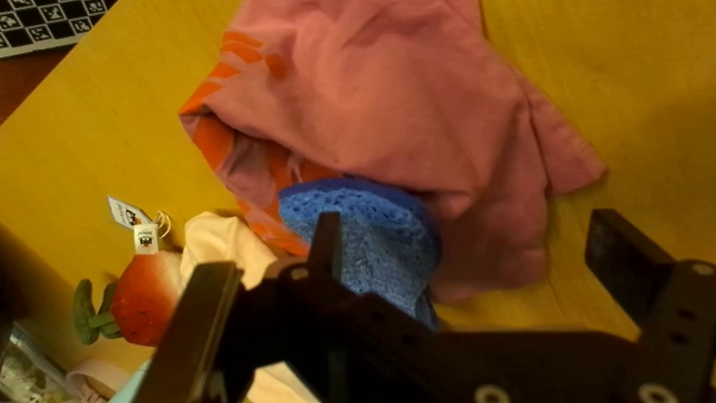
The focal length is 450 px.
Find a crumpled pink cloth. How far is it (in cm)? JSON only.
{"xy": [373, 93], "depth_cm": 20.1}
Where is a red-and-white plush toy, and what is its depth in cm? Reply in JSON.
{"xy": [148, 297], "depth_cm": 36.5}
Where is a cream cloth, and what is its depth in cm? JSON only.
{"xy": [221, 242], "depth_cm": 30.0}
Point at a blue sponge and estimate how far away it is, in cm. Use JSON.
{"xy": [386, 248], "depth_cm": 19.6}
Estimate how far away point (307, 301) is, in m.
0.10
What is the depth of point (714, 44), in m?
0.18
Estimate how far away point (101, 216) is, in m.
0.43
